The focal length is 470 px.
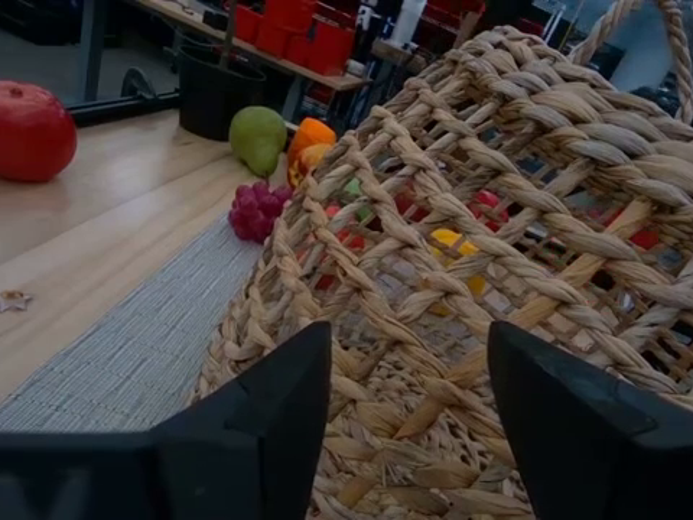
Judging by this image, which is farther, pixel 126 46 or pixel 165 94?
pixel 126 46

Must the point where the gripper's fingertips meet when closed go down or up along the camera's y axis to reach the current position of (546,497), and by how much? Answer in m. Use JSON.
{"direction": "down", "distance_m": 0.021}

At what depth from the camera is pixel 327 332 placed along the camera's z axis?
101mm

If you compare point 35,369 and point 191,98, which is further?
point 191,98

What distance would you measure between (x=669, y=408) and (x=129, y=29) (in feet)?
15.720

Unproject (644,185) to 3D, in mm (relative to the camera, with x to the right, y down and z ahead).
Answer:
(81, -20, 122)

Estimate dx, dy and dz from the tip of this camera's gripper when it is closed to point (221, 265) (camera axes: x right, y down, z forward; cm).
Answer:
(-12.4, -1.5, 30.4)

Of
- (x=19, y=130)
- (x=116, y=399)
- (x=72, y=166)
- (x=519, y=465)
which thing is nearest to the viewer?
(x=519, y=465)

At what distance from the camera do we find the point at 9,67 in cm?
325.1

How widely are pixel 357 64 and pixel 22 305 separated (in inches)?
104.90

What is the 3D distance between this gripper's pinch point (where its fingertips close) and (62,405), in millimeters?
223

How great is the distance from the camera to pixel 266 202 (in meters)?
0.438

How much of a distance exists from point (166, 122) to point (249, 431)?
2.356 feet

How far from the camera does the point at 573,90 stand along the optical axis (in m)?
0.149

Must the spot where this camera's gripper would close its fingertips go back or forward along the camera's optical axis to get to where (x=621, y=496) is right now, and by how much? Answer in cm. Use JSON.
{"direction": "back", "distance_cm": 5.1}

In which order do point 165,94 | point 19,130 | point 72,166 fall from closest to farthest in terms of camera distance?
1. point 19,130
2. point 72,166
3. point 165,94

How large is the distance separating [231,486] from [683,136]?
0.154 meters

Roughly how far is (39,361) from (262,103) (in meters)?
0.577

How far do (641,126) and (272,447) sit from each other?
137 mm

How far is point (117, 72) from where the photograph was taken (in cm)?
348.4

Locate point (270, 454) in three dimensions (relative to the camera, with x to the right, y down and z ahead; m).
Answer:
(-0.010, 0.026, 0.064)

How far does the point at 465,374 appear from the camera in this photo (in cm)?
11.7

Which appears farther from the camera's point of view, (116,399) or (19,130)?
(19,130)

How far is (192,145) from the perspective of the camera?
25.58 inches

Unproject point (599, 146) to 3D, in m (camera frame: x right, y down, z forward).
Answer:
(0.073, -0.033, 0.129)

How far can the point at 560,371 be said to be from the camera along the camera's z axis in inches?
2.97

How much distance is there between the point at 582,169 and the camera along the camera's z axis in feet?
0.446
